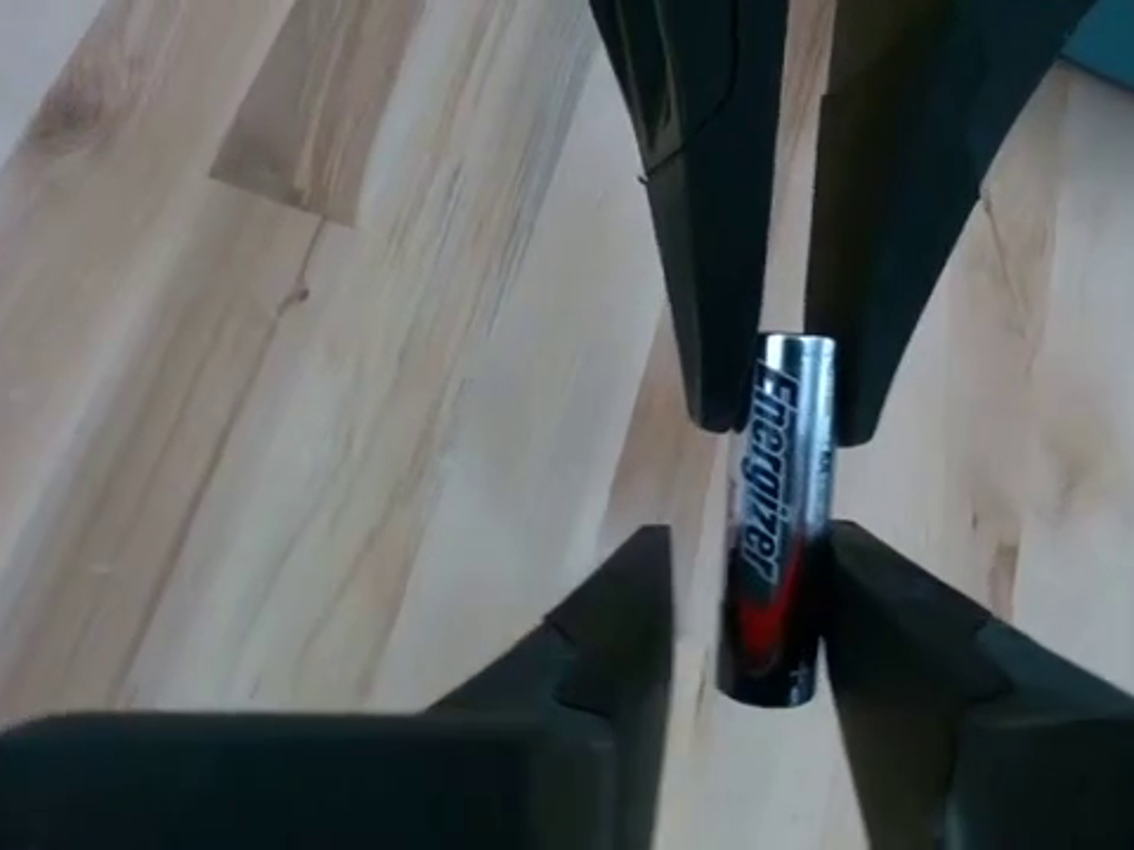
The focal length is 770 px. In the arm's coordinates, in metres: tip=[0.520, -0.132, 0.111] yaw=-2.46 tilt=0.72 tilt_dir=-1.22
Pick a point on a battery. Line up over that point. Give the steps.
Battery: at (785, 440)
Going straight down, the gripper lands at: (737, 559)
Gap right in the picture ~ -0.001 m
Gap up in the picture ~ 0.012 m
Picture right, in the arm's axes = (cos(yaw), sin(yaw)) = (cos(-2.46), sin(-2.46)) = (-0.777, -0.630)
Picture up, in the arm's axes = (-sin(yaw), cos(yaw)) = (0.630, -0.777)
Move = gap right * picture right + gap up * picture up = -0.001 * (-0.777, -0.630) + 0.012 * (0.630, -0.777) = (0.008, -0.009) m
Target = tip + move = (0.520, -0.132) + (0.008, -0.009) = (0.528, -0.141) m
Distance to move = sqrt(0.008**2 + (-0.009)**2) = 0.012 m
Lined up already (within 0.02 m)? 0.012 < 0.02, so yes
